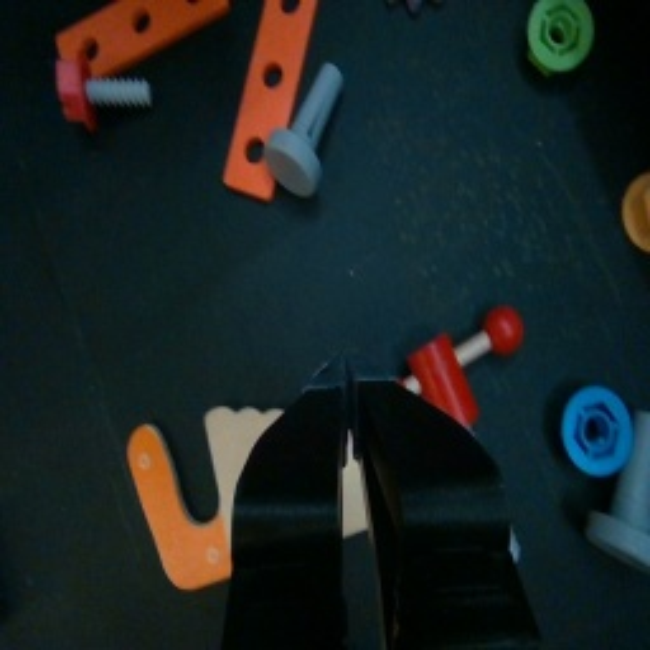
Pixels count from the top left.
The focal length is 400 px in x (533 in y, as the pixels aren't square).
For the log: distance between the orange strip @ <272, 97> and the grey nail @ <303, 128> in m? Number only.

0.035

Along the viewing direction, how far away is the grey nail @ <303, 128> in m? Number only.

0.219

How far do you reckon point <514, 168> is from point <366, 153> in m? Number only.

0.084

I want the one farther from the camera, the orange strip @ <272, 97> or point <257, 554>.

orange strip @ <272, 97>

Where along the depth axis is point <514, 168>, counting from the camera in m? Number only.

0.227

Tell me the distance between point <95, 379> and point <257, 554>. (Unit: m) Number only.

0.211

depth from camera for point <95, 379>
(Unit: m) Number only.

0.240

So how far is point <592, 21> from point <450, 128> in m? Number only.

0.083

